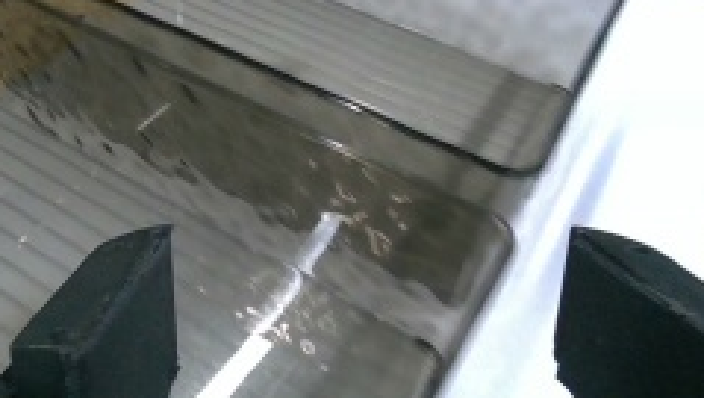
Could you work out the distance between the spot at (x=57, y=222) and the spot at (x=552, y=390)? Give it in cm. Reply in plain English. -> From the spot at (x=57, y=222) to the spot at (x=552, y=390) it is 19.8 cm.
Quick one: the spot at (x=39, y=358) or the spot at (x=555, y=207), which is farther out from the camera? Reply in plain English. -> Between the spot at (x=555, y=207) and the spot at (x=39, y=358), the greater distance from the camera belongs to the spot at (x=555, y=207).
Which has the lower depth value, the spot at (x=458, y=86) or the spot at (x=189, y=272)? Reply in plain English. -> Of the spot at (x=189, y=272) and the spot at (x=458, y=86), the one nearer the lens is the spot at (x=189, y=272).
